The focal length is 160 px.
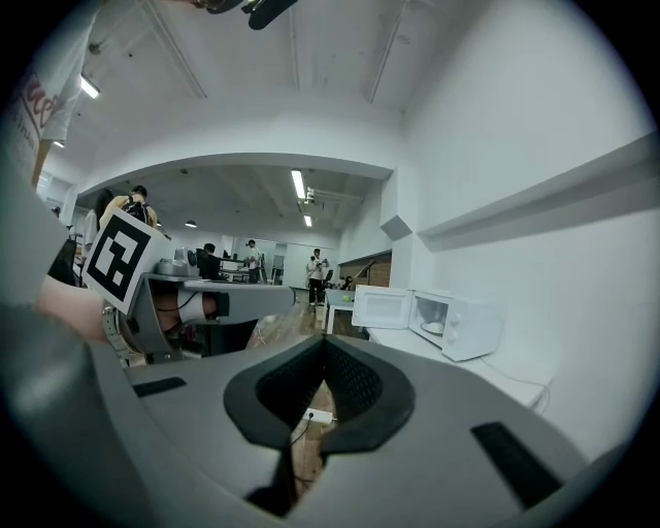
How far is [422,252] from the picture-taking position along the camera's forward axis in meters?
1.23

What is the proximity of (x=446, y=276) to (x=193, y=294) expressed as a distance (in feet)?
4.45

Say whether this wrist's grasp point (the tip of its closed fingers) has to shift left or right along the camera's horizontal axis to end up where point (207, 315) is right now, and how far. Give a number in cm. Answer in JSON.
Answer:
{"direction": "left", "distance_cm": 9.0}

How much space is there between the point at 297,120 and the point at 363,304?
1967mm

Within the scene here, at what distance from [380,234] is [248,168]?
340.6 centimetres

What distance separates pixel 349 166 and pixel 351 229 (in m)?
3.15

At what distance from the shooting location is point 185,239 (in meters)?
4.74

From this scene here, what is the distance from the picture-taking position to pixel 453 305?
53.7 cm

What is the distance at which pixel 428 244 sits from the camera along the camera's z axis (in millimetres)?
1241

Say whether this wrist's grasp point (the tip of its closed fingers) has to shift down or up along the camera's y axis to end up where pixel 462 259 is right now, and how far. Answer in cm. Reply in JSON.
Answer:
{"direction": "up", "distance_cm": 5.1}

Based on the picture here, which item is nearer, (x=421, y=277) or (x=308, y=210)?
(x=421, y=277)

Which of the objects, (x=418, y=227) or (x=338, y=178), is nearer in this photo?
(x=418, y=227)

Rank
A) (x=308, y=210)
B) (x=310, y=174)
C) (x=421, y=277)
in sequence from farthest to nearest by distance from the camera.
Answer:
(x=308, y=210)
(x=310, y=174)
(x=421, y=277)

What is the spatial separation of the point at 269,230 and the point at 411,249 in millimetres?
4961

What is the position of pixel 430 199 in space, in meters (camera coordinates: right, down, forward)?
(0.803, -0.471, 1.060)

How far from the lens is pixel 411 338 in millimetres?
736

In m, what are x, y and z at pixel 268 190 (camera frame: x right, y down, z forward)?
(-1.745, -1.999, 4.143)

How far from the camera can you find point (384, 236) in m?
2.12

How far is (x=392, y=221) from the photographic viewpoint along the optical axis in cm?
138.9

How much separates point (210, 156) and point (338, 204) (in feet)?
12.03

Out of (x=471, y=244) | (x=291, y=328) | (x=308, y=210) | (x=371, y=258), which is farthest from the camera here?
(x=308, y=210)

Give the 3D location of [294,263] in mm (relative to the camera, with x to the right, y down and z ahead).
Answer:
(-1206, 152, 5372)

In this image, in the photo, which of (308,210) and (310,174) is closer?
(310,174)

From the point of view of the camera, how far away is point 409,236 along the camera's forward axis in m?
1.30

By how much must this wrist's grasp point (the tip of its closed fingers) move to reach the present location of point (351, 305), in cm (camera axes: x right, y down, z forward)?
(24.6, 44.8, 151.5)

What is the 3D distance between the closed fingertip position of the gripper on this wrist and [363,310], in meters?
0.85

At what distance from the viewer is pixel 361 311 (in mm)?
893
